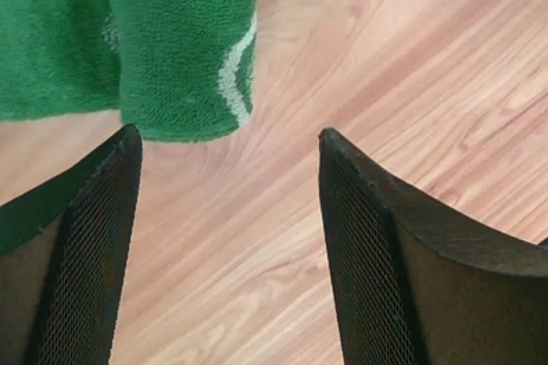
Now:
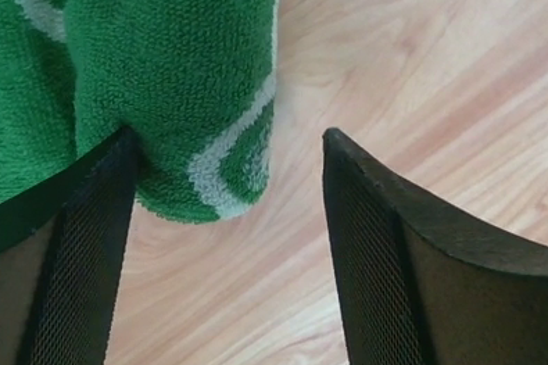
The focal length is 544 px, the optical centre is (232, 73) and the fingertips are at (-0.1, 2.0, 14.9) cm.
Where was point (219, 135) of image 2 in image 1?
[232, 49]
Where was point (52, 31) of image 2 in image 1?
out of view
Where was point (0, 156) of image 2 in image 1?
[32, 77]
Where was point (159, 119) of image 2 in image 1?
[191, 33]
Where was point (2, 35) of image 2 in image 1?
out of view
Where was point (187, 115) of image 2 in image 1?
[213, 31]
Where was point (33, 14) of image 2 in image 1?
out of view
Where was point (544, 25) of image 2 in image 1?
out of view
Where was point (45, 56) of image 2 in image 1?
out of view
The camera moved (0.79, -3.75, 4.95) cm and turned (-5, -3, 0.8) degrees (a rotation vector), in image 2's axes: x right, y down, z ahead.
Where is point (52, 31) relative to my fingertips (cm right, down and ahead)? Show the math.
In image 1: out of view, so can't triangulate
Estimated depth ≈ 15.0 cm
Right of the camera = (x - centre x) · depth / focal length = (52 - 232) · 15.0 / 544 = -5.0 cm
Down from the camera = (y - centre y) · depth / focal length = (31 - 73) · 15.0 / 544 = -1.2 cm
From the fingertips = (right, down, depth) - fingertips = (-5.0, -1.2, 15.0) - (-0.1, 2.0, 14.9) = (-4.9, -3.2, 0.1) cm
Between the fingers? no
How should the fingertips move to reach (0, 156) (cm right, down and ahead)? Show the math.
In image 1: (32, 77)
Lens distortion: small
Corrected for the turn = (32, 77) rotated by (5, 3, -0.8) degrees = (63, 32)
Disparity in y = 32 - 156 = -124 px
Pixels from centre = 32 - 73 = -41 px
Depth = (focal length · move down - pixels from centre · move ahead) / disparity = (544 · (-3.75) - (-41) · 4.95) / (-124) = (-2040 - (-202.95)) / (-124) = -1837.05 / (-124) = 14.8 cm
Right of the camera = (x - centre x) · depth / focal length = (0 - 232) · 14.8 / 544 = -6.3 cm
Down from the camera = (y - centre y) · depth / focal length = (156 - 73) · 14.8 / 544 = 2.3 cm
From the fingertips = (right, down, depth) - fingertips = (-6.3, 2.3, 14.8) - (-0.1, 2.0, 14.9) = (-6.2, 0.3, -0.1) cm
Between the fingers? no
